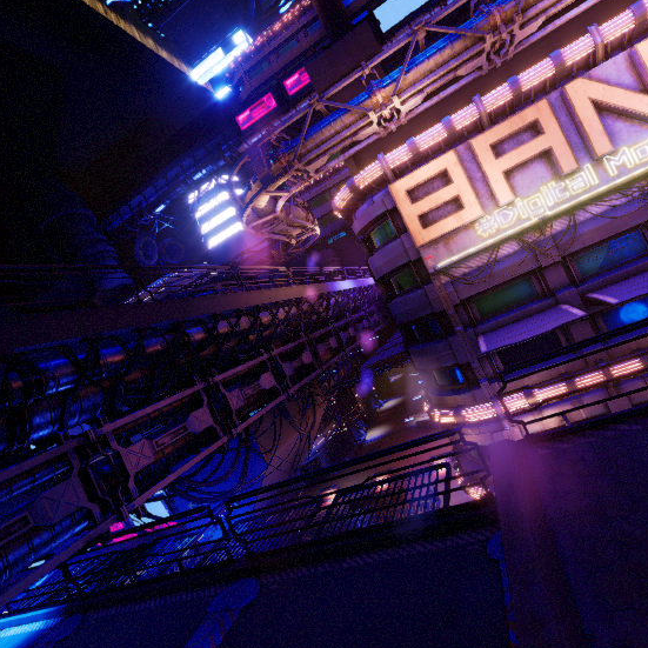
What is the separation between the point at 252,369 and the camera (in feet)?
60.0

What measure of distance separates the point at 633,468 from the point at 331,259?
43997 mm

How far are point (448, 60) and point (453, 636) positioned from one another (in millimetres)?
18716

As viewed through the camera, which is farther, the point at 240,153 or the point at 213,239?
the point at 213,239

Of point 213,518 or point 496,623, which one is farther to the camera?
point 213,518

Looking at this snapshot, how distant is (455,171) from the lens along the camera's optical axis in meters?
17.0

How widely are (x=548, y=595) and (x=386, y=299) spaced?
21686 mm

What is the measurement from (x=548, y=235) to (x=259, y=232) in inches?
643

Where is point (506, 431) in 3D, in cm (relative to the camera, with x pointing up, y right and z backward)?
(-546, 940, -1922)

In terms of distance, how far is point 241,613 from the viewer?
6315mm

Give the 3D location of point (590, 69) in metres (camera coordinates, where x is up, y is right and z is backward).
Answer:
(11.41, 11.98, -16.17)

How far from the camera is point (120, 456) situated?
35.2ft

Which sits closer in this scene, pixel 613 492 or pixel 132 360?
pixel 613 492

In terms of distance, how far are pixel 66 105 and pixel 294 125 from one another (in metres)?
41.4

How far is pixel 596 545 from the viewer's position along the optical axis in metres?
3.64

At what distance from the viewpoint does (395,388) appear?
243 ft

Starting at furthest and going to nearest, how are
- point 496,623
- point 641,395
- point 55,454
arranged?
point 641,395 → point 55,454 → point 496,623

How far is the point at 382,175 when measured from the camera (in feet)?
63.7

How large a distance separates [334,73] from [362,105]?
759cm

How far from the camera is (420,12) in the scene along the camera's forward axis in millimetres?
41092

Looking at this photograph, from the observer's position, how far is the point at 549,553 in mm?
3744

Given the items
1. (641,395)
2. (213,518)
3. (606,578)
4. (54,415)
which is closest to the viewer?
(606,578)

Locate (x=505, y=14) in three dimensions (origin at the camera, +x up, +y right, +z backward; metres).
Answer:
(11.65, 6.83, -13.61)
